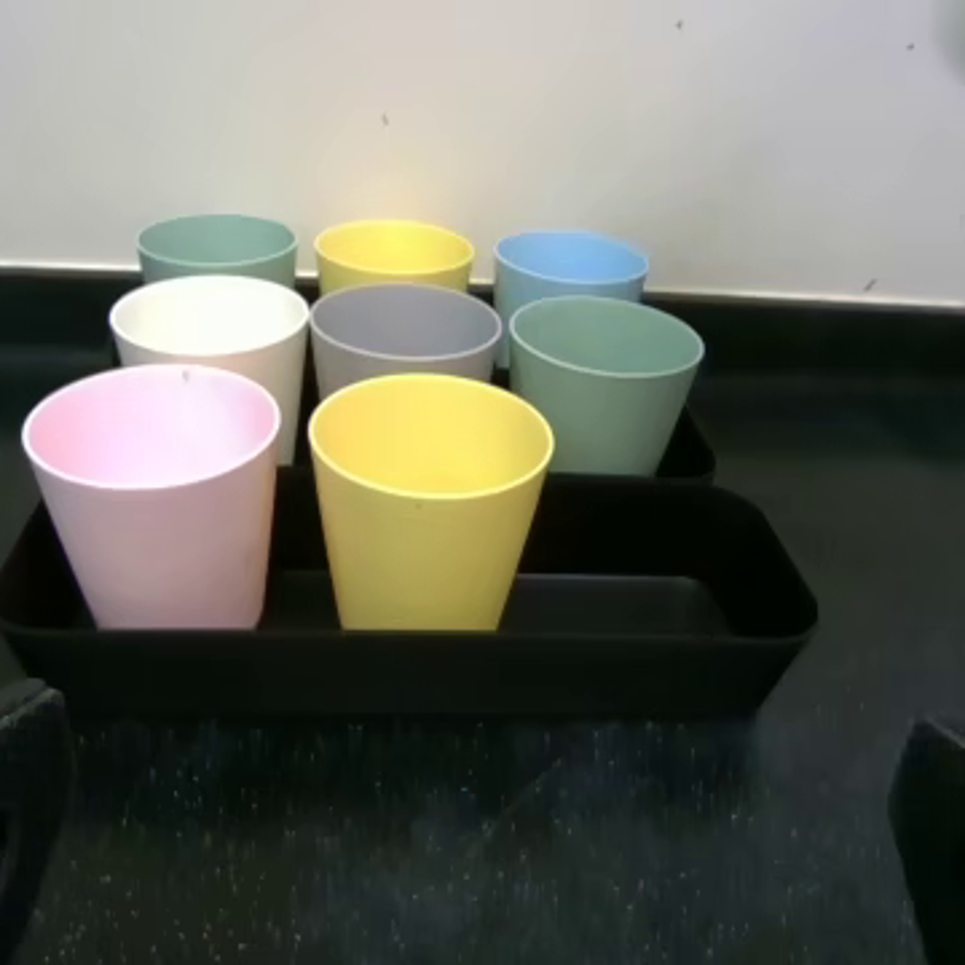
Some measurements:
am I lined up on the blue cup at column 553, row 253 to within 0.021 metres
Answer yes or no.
no
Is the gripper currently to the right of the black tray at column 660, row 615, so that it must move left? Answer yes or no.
no
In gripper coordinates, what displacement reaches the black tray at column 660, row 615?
0.072 metres to the right, 0.120 metres down and 0.211 metres forward
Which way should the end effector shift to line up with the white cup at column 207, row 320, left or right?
left
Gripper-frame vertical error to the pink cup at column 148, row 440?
0.042 metres down
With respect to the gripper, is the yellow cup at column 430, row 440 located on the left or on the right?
left
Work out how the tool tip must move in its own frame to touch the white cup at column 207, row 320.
0.111 metres to the left, 0.025 metres down and 0.270 metres forward
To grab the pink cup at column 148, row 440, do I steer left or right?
left
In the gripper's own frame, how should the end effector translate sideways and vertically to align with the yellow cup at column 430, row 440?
0.016 metres to the left and 0.046 metres down
